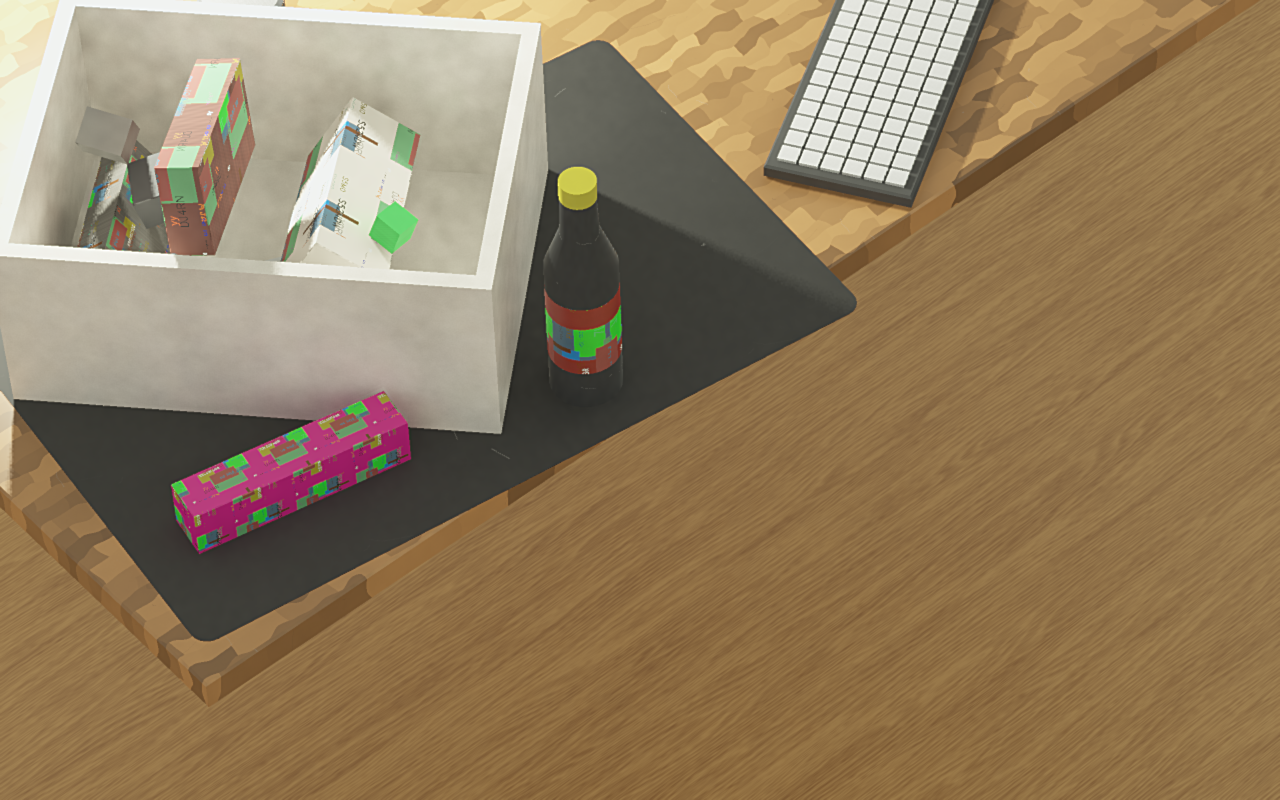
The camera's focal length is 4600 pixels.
The cube at (393, 227): more than 2 metres from the lens or not? yes
The box at (205, 157) nearer to the lens than pixel (255, 732)? yes
Given 10 metres, is pixel (992, 2) nearer the camera than that? yes
What is the depth value of pixel (442, 442) in metres? Answer in a sentence. That's 3.70 metres.
What's the depth of pixel (425, 790) in this frame in metres? Tell me briefly. Roughly 4.50 metres.
Could you work out the distance between pixel (438, 716) and the box at (205, 157) in metres? Tell me briefly. ~1.09 metres
